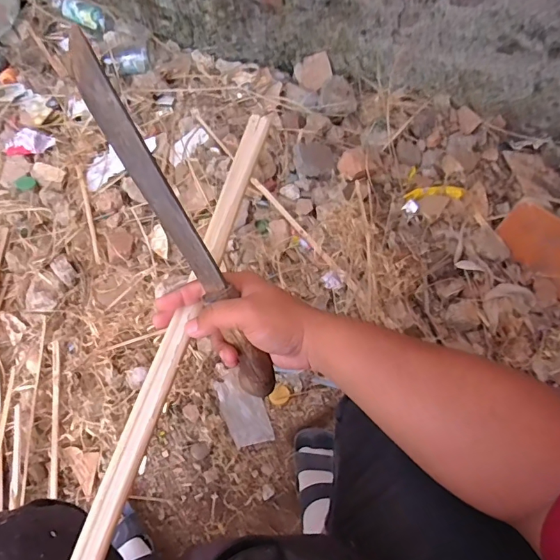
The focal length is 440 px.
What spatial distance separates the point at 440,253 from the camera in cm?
90.3

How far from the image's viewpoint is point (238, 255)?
0.914 meters

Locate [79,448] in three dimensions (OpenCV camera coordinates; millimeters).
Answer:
(-353, 299, 739)

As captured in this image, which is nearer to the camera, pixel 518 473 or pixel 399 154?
pixel 518 473

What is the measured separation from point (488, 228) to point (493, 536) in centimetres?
69.0

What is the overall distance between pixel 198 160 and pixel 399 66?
54.0 centimetres

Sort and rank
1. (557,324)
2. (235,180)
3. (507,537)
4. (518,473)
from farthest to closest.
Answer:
(557,324)
(235,180)
(507,537)
(518,473)

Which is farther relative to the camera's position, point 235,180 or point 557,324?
point 557,324

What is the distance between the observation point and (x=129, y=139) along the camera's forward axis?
35.2 cm

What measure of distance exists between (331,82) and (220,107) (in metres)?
0.271

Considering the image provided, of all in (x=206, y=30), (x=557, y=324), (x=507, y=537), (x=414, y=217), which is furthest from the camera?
(x=206, y=30)

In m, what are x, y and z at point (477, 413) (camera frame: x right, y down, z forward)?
(0.145, 0.100, 0.324)

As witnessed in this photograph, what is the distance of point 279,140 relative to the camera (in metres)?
1.082

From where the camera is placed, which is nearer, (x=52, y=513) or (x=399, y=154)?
(x=52, y=513)

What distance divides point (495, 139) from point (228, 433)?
3.007 ft

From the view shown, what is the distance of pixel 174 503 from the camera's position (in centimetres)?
73.2

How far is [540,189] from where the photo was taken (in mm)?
1042

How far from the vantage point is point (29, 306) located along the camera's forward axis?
0.857 metres

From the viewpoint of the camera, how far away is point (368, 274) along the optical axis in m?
0.870

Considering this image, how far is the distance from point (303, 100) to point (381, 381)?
3.056 feet

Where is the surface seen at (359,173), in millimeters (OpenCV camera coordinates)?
(170, -222, 1001)

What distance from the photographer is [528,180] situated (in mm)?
1063

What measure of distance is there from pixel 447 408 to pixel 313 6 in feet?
3.353
